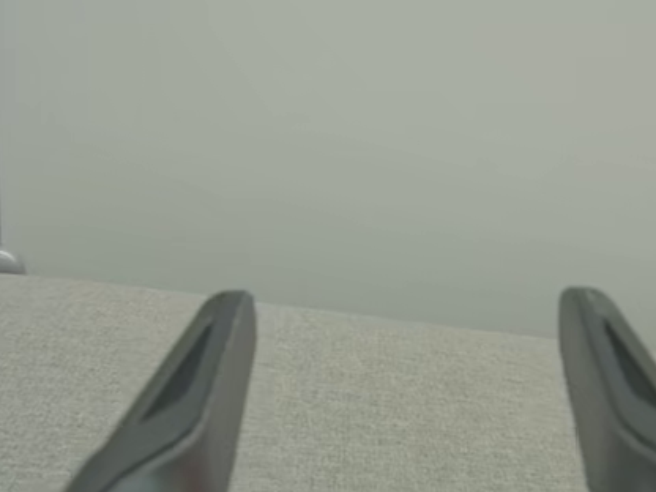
Which of point (557, 469) and point (655, 456) is at the greater distance from the camera?
Options: point (655, 456) | point (557, 469)
Answer: point (557, 469)
Which is farther out, point (653, 41) or point (325, 459)?
Options: point (653, 41) | point (325, 459)
Answer: point (653, 41)
So how far away from us is point (434, 305) in this picture?
Options: 2782 mm | 1428 mm | 733 mm | 5419 mm
Answer: 733 mm
Work out how far point (128, 24) is from the camera's viewpoint.
Options: 429 mm | 187 mm | 649 mm | 283 mm
Answer: 649 mm
I need the actual distance from point (128, 24) to point (653, 41), not the on-screen one.
Options: 896 mm | 1861 mm | 431 mm
Answer: 431 mm
